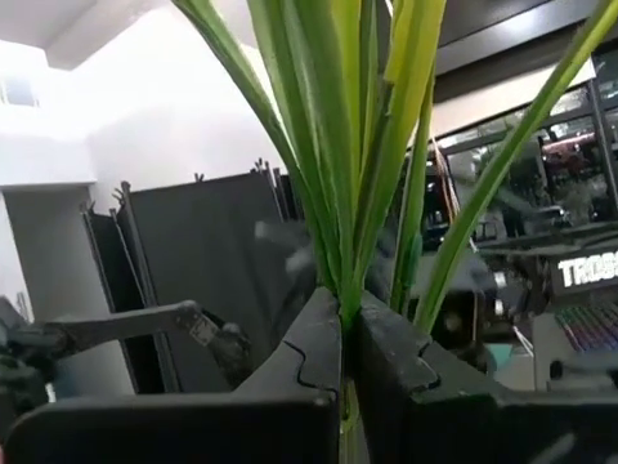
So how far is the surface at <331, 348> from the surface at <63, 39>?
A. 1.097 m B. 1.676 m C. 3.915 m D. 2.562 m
C
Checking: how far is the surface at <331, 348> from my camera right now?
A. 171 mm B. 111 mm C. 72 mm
C
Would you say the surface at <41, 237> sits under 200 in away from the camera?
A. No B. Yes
B
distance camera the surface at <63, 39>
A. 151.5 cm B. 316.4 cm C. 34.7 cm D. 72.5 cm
B
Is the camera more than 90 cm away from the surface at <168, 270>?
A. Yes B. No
A
